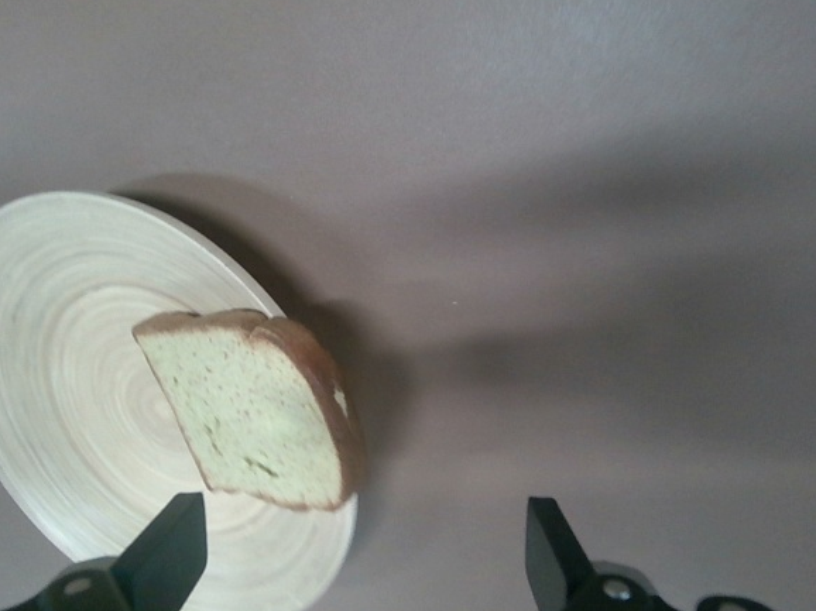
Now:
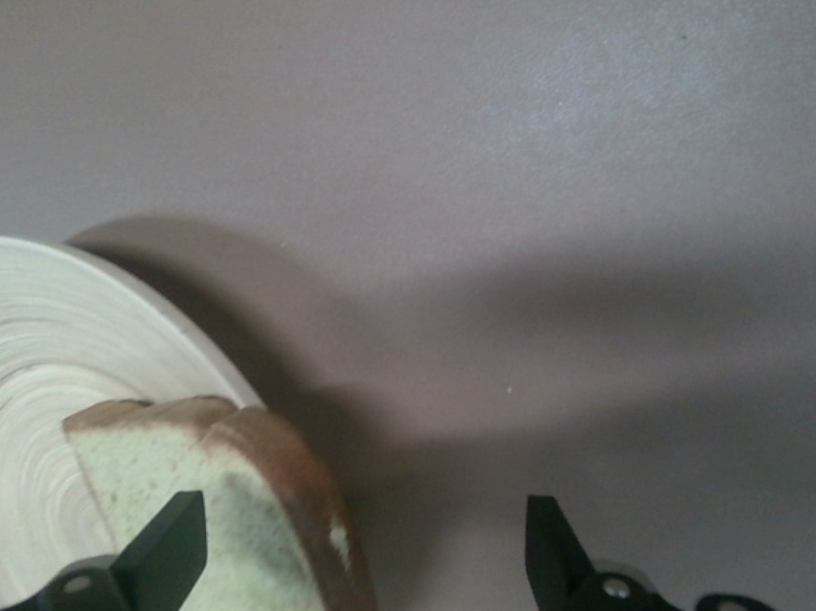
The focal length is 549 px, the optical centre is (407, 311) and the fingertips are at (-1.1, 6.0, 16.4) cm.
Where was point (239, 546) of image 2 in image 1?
[274, 406]
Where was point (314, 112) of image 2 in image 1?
[314, 90]
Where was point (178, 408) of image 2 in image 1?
[226, 317]
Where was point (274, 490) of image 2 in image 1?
[298, 368]
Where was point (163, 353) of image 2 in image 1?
[207, 278]
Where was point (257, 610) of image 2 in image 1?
[287, 446]
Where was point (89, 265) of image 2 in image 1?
[149, 214]
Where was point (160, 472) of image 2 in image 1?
[215, 360]
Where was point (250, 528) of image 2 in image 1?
[282, 392]
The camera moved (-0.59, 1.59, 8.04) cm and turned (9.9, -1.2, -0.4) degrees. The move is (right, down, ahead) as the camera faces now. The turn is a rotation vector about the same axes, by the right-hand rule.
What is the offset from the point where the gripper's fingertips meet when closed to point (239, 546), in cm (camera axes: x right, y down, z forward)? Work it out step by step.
Same point in image 1: (274, 406)
Lens distortion: small
With the camera's turn undone = (274, 406) rotated by (-9.9, 1.2, 0.4) degrees = (279, 506)
Disparity in x = 279 - 239 = 40 px
Pixels from centre = 279 - 407 = -128 px
Depth = (focal length × move right - pixels from centre × move ahead) / disparity = (549 × (-0.59) - (-128) × 8.04) / 40 = (-323.91 - (-1029.12)) / 40 = 705.21 / 40 = 17.6 cm
Right of the camera = (x - centre x) × depth / focal length = (239 - 407) × 17.6 / 549 = -5.4 cm
Down from the camera = (y - centre y) × depth / focal length = (546 - 311) × 17.6 / 549 = 7.5 cm
Offset = (right, down, depth) - fingertips = (-5.4, 7.5, 17.6) - (-1.1, 6.0, 16.4) = (-4.3, 1.5, 1.2) cm
Is that point where the fingertips would close? maybe
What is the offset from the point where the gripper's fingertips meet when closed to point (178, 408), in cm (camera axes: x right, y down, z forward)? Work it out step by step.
Same point in image 1: (226, 317)
Lens distortion: small
With the camera's turn undone = (226, 317) rotated by (-9.9, 1.2, 0.4) degrees = (235, 411)
Disparity in x = 235 - 178 = 57 px
Pixels from centre = 235 - 407 = -172 px
Depth = (focal length × move right - pixels from centre × move ahead) / disparity = (549 × (-0.59) - (-172) × 8.04) / 57 = (-323.91 - (-1382.88)) / 57 = 1058.97 / 57 = 18.6 cm
Right of the camera = (x - centre x) × depth / focal length = (178 - 407) × 18.6 / 549 = -7.8 cm
Down from the camera = (y - centre y) × depth / focal length = (408 - 311) × 18.6 / 549 = 3.3 cm
Offset = (right, down, depth) - fingertips = (-7.8, 3.3, 18.6) - (-1.1, 6.0, 16.4) = (-6.7, -2.7, 2.2) cm
Is that point where the fingertips would close? no
